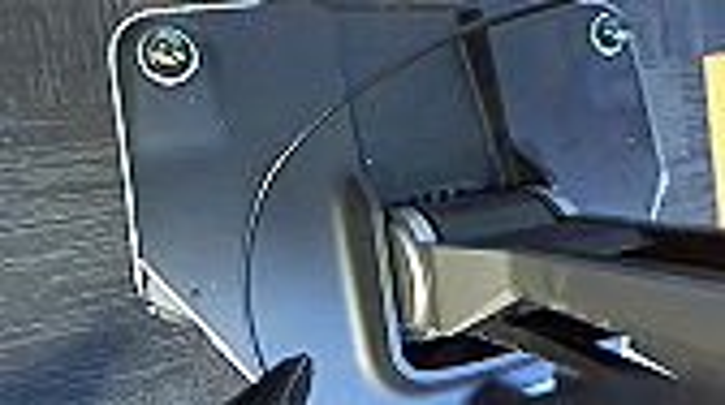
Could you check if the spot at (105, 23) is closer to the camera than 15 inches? no
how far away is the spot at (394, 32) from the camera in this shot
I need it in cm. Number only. 50.2
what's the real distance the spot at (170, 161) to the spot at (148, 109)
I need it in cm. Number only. 5.4
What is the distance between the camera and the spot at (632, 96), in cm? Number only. 53.1
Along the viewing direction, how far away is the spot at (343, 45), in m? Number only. 0.483
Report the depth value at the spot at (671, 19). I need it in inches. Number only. 37.0
